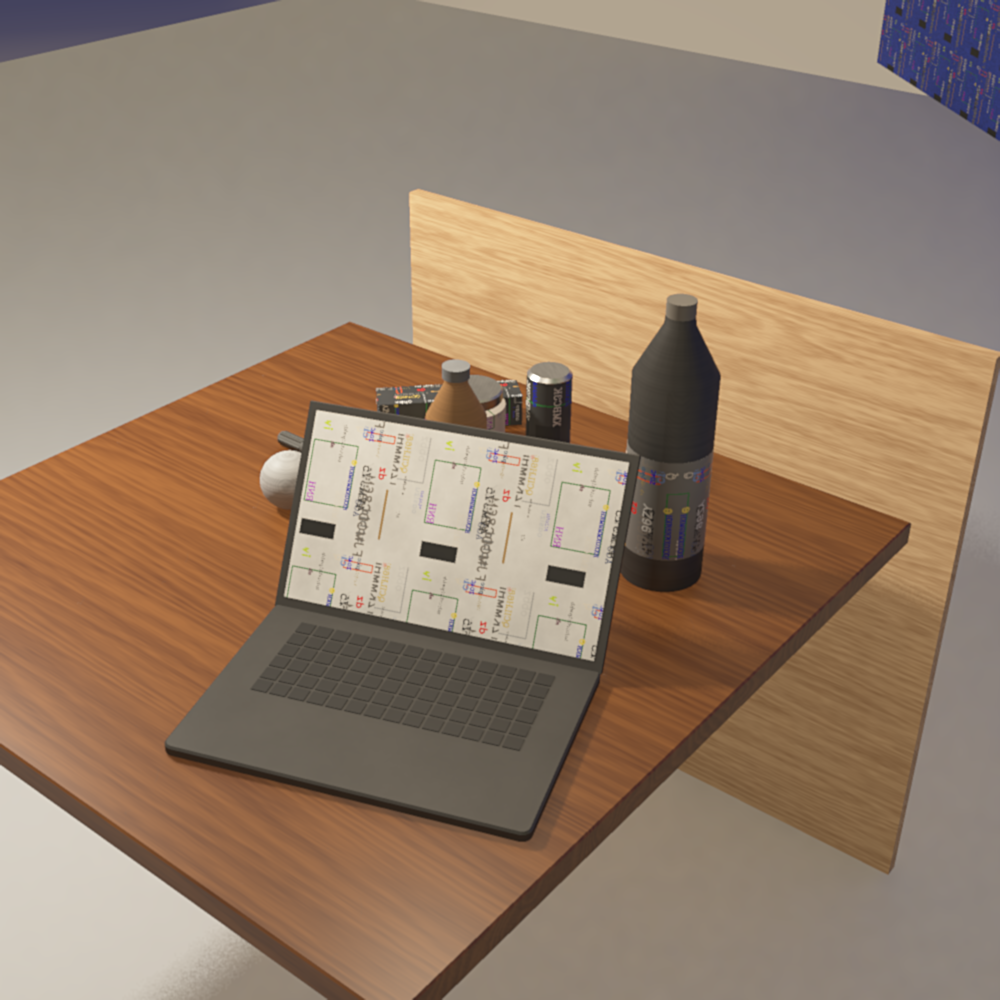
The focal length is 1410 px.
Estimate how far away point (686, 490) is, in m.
1.418
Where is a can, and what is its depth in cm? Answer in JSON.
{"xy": [549, 401], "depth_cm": 161.7}
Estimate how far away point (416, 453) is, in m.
1.399
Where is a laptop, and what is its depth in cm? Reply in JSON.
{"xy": [427, 621], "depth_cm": 139.0}
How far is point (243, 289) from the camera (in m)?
3.879
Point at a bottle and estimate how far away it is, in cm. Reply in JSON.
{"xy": [671, 452], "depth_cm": 139.3}
